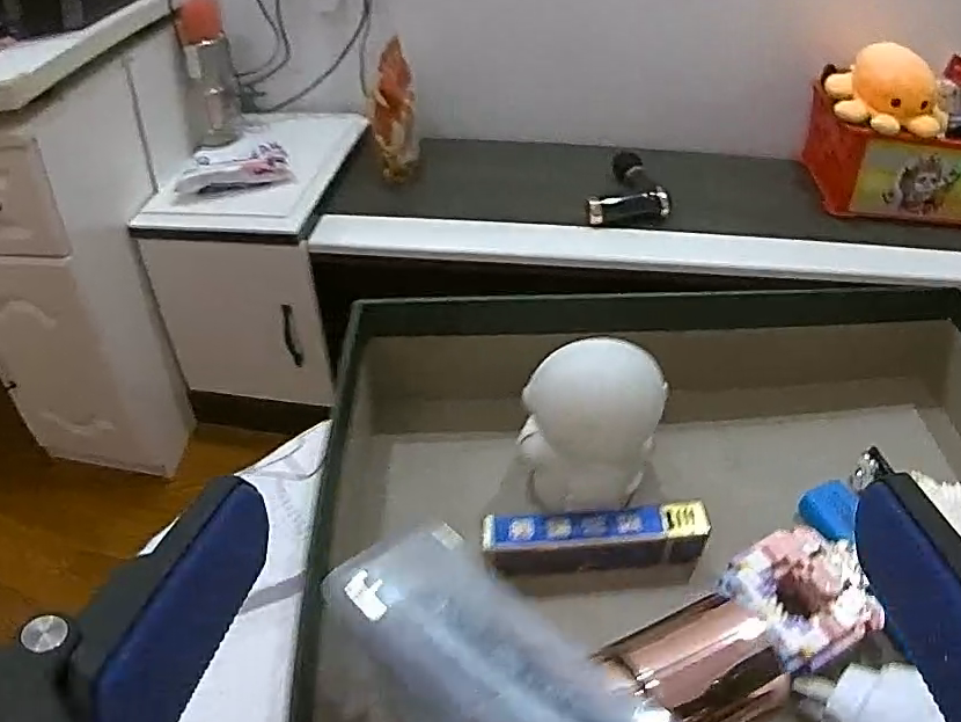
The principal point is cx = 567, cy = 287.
Question: What are the camera-frame x, y, z coordinates of the white figurine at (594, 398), in inches? The axes are x right, y up, z backward.
Answer: [0.5, -1.6, -9.2]

Question: Assuming the axes x right, y up, z backward, what is the location of the rose-gold cylinder in inches relative to the camera?
Answer: [1.6, -4.0, -6.5]

